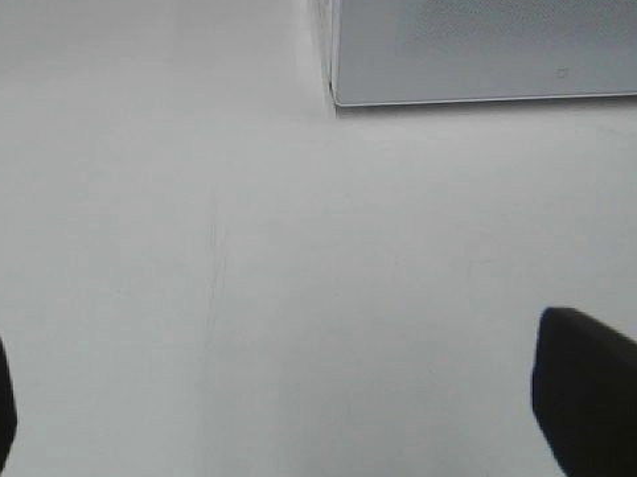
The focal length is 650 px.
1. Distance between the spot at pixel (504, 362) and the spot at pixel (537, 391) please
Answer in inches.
Just about 11.7 inches.
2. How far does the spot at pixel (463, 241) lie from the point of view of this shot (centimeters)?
Roughly 46.6 centimeters from the viewpoint.
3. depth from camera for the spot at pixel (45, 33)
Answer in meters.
0.609 meters, roughly.
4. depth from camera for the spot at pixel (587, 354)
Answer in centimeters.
The camera is 10.7 centimeters from the spot at pixel (587, 354).
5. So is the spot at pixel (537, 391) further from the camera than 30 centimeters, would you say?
No.
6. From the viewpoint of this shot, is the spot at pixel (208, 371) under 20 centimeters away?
No.
